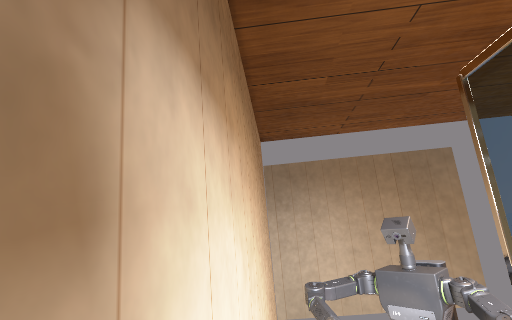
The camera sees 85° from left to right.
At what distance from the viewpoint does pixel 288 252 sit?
4.761 metres

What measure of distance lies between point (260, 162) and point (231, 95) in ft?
6.389

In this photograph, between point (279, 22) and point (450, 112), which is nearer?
point (279, 22)

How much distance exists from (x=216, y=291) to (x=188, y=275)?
0.575 ft

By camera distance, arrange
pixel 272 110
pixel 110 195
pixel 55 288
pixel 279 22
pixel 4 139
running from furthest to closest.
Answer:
pixel 272 110, pixel 279 22, pixel 110 195, pixel 55 288, pixel 4 139

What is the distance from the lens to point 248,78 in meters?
2.024

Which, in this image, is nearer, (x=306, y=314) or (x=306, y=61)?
(x=306, y=61)

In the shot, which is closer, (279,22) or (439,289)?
(439,289)

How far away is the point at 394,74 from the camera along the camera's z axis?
2155 millimetres

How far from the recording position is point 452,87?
8.145ft

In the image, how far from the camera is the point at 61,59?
0.188 metres

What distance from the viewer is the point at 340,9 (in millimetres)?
1431

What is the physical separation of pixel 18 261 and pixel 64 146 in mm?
72

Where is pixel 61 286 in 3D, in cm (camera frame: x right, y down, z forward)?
(-11.6, 7.5, 16.8)

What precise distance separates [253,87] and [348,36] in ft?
2.548

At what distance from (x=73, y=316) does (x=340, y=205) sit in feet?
16.359

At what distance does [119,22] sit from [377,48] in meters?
1.865

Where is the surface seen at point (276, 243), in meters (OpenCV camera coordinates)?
(0.349, 1.422, 4.808)

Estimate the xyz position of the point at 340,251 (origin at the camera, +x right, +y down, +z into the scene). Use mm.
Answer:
(1406, 1523, 4699)

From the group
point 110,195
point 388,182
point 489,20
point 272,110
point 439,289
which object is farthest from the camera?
point 388,182

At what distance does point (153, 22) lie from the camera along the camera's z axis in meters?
0.359

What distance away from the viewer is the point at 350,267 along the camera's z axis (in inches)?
182.42

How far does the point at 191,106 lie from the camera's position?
1.634 feet
